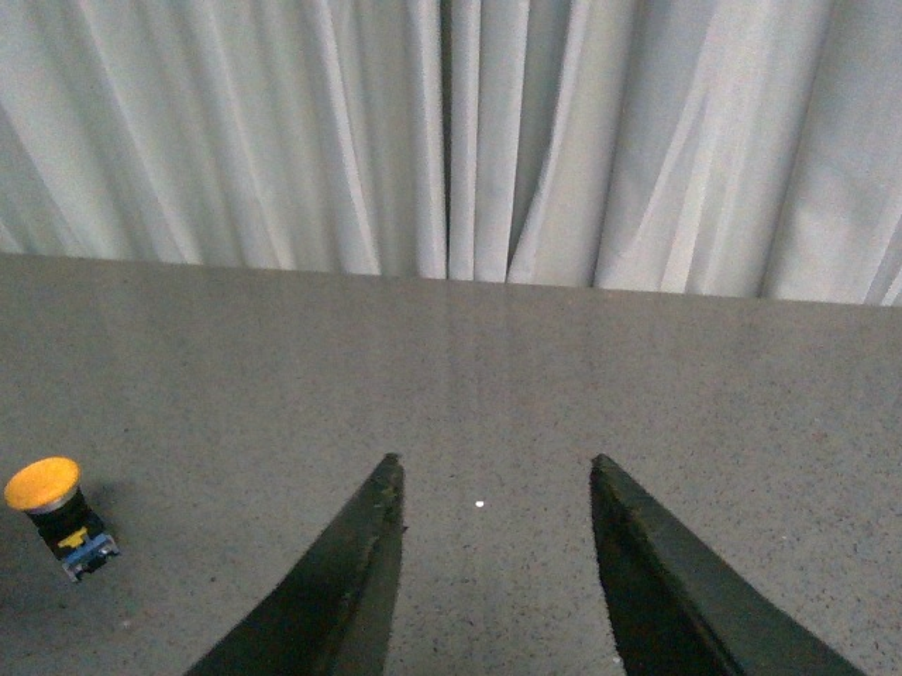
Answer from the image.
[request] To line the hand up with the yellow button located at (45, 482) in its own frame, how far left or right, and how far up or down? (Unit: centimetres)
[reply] Go 24.7cm left and 16.4cm down.
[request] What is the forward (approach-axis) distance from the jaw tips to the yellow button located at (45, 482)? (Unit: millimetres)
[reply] About 166mm along the axis.
